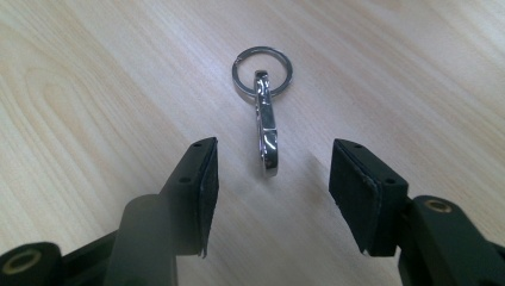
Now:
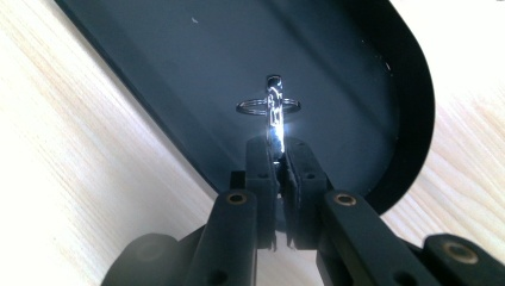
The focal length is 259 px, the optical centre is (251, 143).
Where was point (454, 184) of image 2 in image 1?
out of view
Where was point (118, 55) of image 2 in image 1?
out of view
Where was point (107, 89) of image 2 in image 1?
out of view
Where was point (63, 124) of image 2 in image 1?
out of view
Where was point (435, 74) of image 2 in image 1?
out of view
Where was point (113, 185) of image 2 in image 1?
out of view
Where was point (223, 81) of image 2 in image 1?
out of view
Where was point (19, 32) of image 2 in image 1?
out of view
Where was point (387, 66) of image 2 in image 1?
out of view
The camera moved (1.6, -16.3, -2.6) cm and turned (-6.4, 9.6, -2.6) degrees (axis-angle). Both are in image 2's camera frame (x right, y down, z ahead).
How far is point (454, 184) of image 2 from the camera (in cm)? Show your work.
In image 1: out of view, so can't triangulate
Estimated depth: about 19.1 cm
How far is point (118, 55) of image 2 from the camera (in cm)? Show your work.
In image 1: out of view, so can't triangulate
Estimated depth: about 15.8 cm
